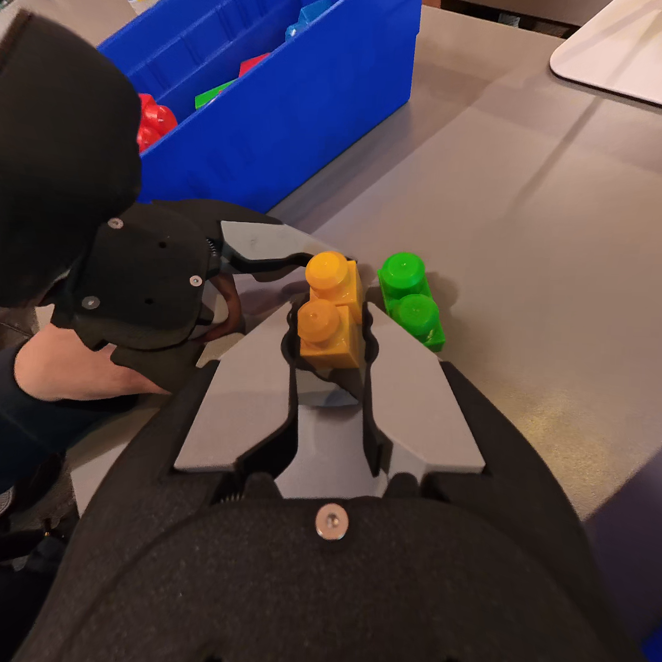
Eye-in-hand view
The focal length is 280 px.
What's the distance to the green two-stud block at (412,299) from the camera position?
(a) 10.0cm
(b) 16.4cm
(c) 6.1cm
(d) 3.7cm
b

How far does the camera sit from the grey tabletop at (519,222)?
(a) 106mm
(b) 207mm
b

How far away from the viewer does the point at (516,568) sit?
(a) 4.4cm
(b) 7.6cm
a

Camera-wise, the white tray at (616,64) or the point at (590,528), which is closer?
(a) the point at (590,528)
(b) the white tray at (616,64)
a

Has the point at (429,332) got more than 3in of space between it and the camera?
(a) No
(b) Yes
b

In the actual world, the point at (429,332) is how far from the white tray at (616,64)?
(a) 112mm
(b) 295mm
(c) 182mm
b

